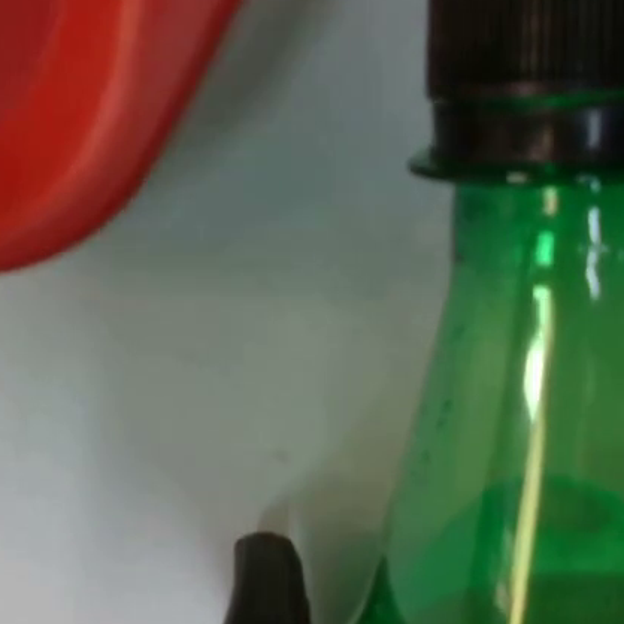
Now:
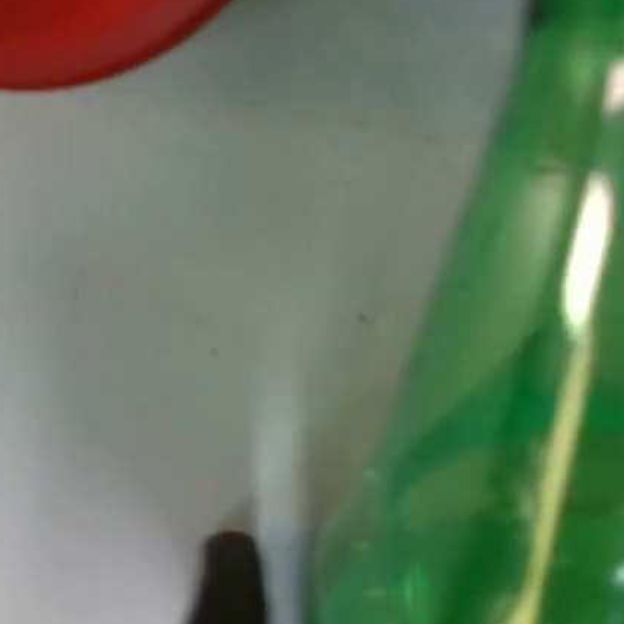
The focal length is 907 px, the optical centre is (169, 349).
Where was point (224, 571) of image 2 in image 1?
on the gripper
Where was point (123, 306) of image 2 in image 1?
[66, 442]
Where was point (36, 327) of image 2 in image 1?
out of view
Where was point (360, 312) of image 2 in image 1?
[281, 446]
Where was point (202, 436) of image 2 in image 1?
[142, 559]
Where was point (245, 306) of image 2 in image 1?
[176, 442]
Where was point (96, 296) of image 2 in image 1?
[41, 433]
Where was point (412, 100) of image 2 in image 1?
[314, 264]
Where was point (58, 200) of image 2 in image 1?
[6, 351]
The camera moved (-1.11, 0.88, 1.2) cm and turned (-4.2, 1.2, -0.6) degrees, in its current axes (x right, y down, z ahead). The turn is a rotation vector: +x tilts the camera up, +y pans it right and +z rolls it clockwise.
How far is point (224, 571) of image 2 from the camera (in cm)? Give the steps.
Same point in image 1: it moves with the camera, so can't triangulate
Depth ≈ 10.4 cm
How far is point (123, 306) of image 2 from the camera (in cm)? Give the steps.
Same point in image 1: (66, 442)
Lens distortion: small
With the camera's turn undone = (66, 442) rotated by (4.2, -1.2, 0.6) degrees = (47, 374)
Shift in x = 47 - 123 = -76 px
Pixels from centre = 47 - 169 = -122 px
Depth = (focal length · move right - pixels from centre · move ahead) / shift = (907 · (-1.11) - (-122) · 1.2) / (-76) = (-1006.77 - (-146.4)) / (-76) = -860.37 / (-76) = 11.3 cm
